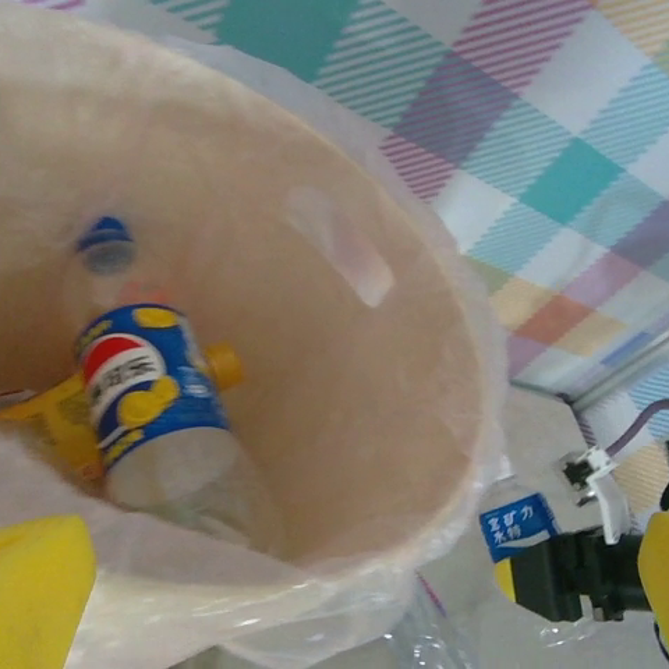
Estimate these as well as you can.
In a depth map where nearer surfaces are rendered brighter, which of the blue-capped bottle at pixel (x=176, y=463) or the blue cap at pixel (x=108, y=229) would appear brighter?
The blue-capped bottle
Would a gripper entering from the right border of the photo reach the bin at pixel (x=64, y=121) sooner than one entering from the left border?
No
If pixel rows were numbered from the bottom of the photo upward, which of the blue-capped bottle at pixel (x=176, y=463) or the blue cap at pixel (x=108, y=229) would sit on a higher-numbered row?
The blue cap
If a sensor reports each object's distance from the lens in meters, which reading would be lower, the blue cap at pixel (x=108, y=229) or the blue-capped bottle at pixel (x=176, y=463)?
The blue-capped bottle
